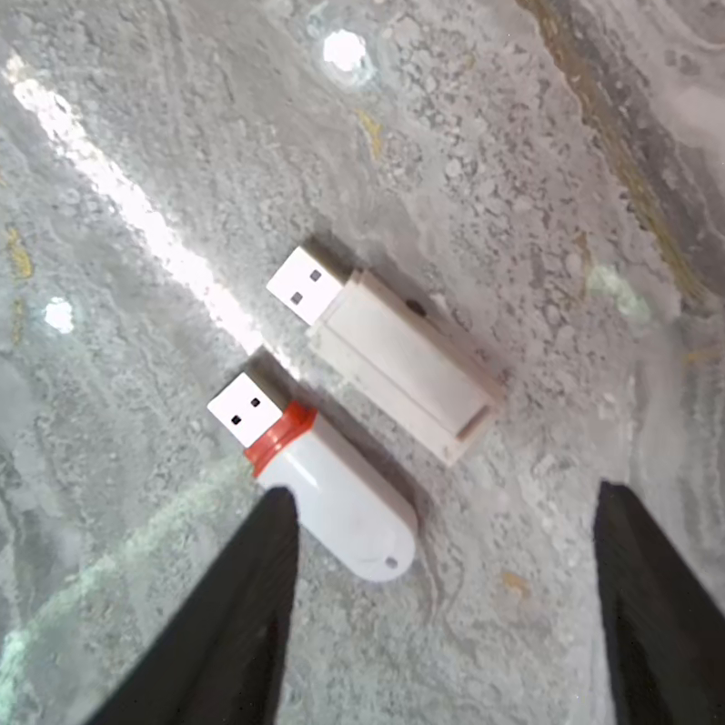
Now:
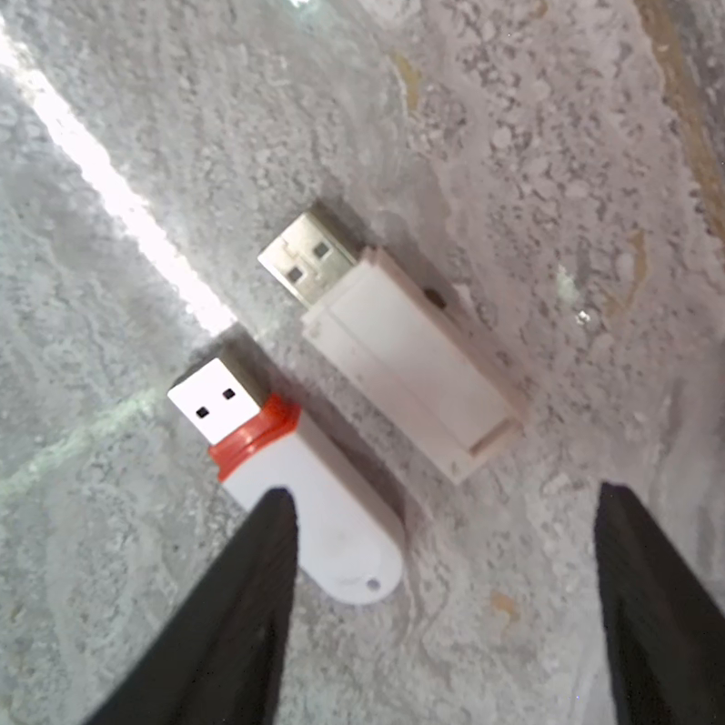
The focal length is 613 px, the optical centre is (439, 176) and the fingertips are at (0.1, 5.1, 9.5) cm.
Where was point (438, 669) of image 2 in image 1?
[464, 646]
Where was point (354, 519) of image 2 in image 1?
[368, 506]
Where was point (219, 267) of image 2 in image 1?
[240, 299]
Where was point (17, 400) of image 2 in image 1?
[94, 424]
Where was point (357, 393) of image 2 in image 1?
[361, 395]
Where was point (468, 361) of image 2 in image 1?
[447, 359]
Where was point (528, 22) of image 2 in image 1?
[461, 73]
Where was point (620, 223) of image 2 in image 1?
[564, 228]
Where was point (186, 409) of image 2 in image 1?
[224, 419]
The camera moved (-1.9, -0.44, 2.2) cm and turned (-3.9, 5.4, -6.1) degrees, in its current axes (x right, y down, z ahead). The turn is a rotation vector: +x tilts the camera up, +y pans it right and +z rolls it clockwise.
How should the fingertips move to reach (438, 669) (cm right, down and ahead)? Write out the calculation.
Match in image 1: (464, 646)
Lens distortion: small
Corrected for the turn = (464, 646) rotated by (3.9, -5.4, 6.1) degrees = (361, 582)
Shift in y = 582 - 669 = -87 px
Pixels from centre = 582 - 176 = 406 px
Depth = (focal length * move down - pixels from centre * move ahead) / shift = (613 * (-0.44) - 406 * 2.2) / (-87) = (-269.72 - 893.2) / (-87) = -1162.92 / (-87) = 13.4 cm
Right of the camera ≈ 0.0 cm
Down from the camera ≈ 10.1 cm
Offset = (right, down, depth) - fingertips = (0.0, 10.1, 13.4) - (0.1, 5.1, 9.5) = (-0.1, 5.0, 3.9) cm
Is that point where the fingertips would close? no
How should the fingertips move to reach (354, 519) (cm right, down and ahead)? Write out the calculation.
Match in image 1: (368, 506)
Lens distortion: small
Corrected for the turn = (368, 506) rotated by (3.9, -5.4, 6.1) degrees = (280, 447)
Shift in x = 280 - 354 = -74 px
Pixels from centre = 280 - 439 = -159 px
Depth = (focal length * move right - pixels from centre * move ahead) / shift = (613 * (-1.9) - (-159) * 2.2) / (-74) = (-1164.7 - (-349.8)) / (-74) = -814.9 / (-74) = 11.0 cm
Right of the camera ≈ -1.5 cm
Down from the camera ≈ 5.8 cm
Offset = (right, down, depth) - fingertips = (-1.5, 5.8, 11.0) - (0.1, 5.1, 9.5) = (-1.6, 0.7, 1.5) cm
Is that point where the fingertips would close? maybe
